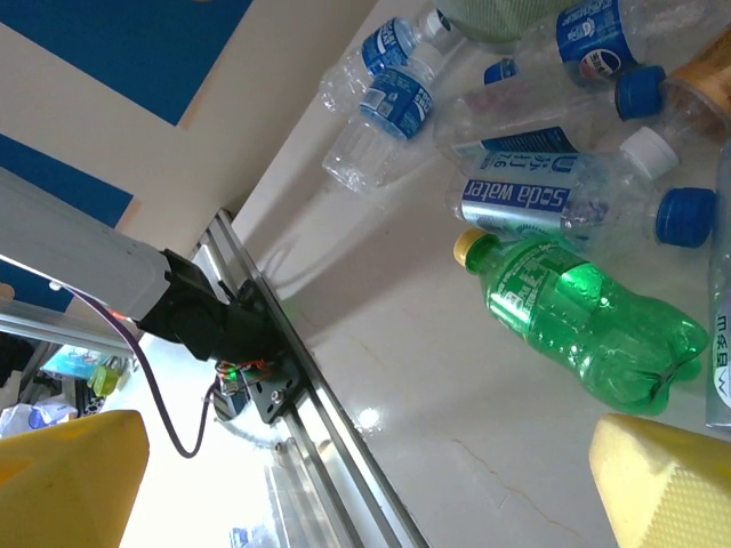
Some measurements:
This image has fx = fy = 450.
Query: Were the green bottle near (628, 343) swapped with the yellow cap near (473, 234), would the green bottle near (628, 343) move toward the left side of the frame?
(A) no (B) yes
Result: (B) yes
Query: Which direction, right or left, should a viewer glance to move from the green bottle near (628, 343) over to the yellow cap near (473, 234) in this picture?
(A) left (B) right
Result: (A) left
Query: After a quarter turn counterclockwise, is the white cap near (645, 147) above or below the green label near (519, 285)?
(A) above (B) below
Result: (A) above
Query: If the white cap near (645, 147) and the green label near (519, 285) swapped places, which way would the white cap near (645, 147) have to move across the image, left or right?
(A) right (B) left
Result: (B) left
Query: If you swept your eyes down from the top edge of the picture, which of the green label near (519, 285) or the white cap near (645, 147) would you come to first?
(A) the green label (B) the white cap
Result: (B) the white cap
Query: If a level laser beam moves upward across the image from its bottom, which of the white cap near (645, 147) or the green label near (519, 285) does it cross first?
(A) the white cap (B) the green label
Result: (B) the green label
